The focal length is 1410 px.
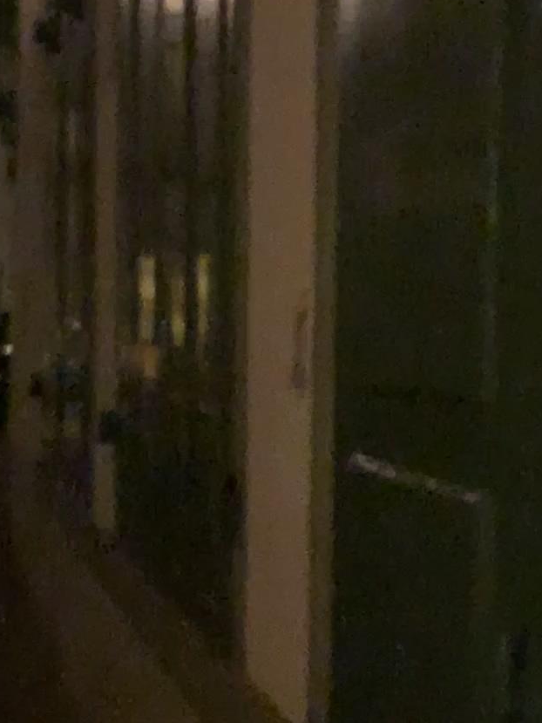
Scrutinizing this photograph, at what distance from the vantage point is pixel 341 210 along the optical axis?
79.6 inches

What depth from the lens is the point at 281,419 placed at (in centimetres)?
232

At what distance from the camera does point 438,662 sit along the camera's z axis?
1.64 m

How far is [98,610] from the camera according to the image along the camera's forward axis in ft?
14.6

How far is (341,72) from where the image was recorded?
6.65 feet

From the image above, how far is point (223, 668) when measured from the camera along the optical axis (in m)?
2.80

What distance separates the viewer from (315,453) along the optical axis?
218 centimetres

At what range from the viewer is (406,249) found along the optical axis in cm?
176

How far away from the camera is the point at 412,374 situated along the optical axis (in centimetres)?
175
